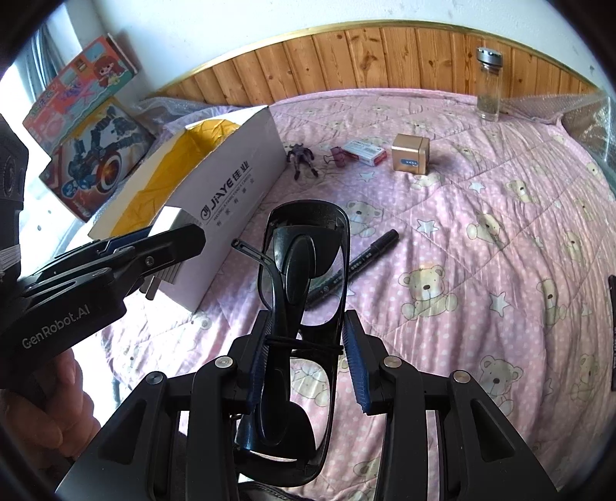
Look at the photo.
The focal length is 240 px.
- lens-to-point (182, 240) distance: 4.5 inches
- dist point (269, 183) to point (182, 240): 10.9 inches
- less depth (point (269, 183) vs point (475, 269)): Point (475, 269)
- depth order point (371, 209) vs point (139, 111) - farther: Point (139, 111)
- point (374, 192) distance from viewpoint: 12.3 inches
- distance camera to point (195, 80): 24.4 inches
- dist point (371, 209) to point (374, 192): 1.3 inches
